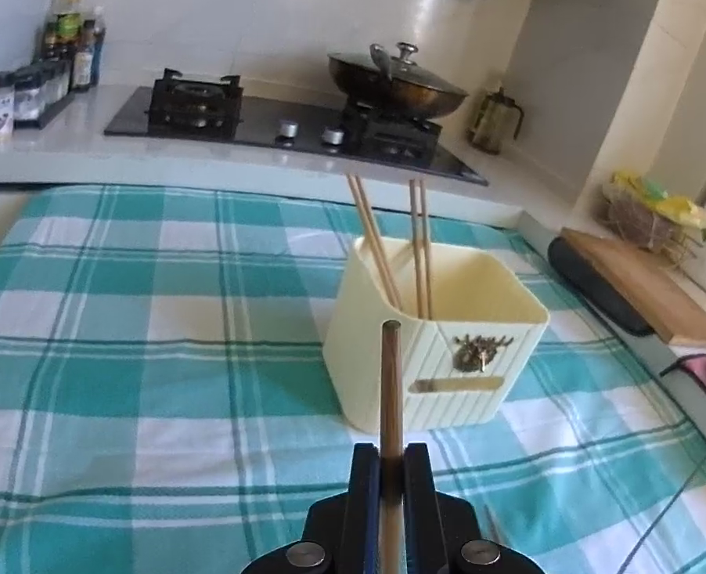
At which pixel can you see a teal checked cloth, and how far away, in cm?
(117, 366), 38.7 cm

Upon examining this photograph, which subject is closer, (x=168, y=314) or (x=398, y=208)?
(x=168, y=314)

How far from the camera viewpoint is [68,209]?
58.9 cm

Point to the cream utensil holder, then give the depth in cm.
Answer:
(437,358), 36.4 cm

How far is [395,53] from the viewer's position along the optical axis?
122.2cm

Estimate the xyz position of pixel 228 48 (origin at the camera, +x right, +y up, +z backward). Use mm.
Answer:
(-323, 613, -1103)

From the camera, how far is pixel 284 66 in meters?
1.17

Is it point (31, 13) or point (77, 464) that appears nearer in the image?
point (77, 464)

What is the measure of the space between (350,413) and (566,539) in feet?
0.72

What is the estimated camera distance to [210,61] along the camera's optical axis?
3.637ft

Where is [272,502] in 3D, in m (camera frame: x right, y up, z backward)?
(-0.059, -0.152, -0.318)

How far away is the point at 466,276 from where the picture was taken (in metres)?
0.47

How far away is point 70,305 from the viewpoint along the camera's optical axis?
0.43 m

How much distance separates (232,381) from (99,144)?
19.87 inches

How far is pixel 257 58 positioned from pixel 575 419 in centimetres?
110.8

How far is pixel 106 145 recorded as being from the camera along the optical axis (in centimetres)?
67.0

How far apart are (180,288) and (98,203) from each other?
240 mm

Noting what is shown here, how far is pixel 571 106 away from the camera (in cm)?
106.4

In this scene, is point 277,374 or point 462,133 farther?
point 462,133

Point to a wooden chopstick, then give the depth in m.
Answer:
(390, 381), 0.150 m
